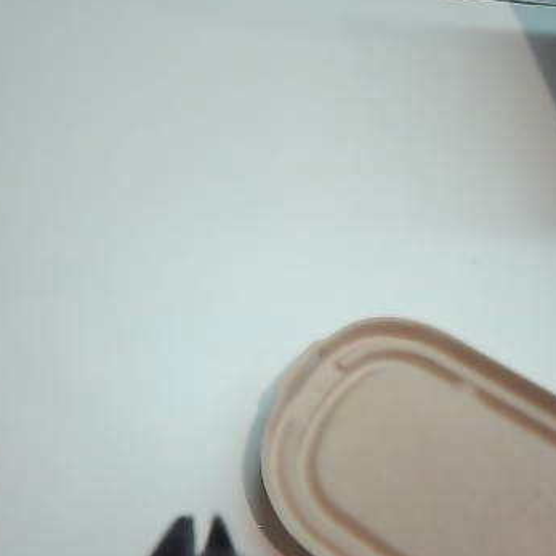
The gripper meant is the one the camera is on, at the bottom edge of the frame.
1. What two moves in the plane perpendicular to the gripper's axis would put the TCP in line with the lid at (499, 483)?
Move 10.0 centimetres right and 14.5 centimetres down.
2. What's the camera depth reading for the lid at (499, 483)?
That's 29.5 centimetres.
